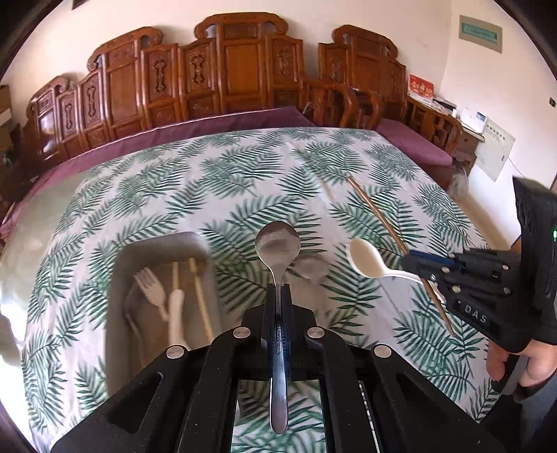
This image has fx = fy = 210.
Which sits further from the lens, point x=246, y=120 or point x=168, y=140?
=> point x=246, y=120
Which sits further from the lens, point x=434, y=121 or point x=162, y=330?
=> point x=434, y=121
Which sits further from the lens, point x=284, y=95 or point x=245, y=299?
=> point x=284, y=95
What distance is point x=360, y=185 from the camera at? Give it in cm. Digits only.
=> 39.7
what is distance between point x=168, y=140 and point x=434, y=121
Give it in cm. Digits only.
=> 151.3
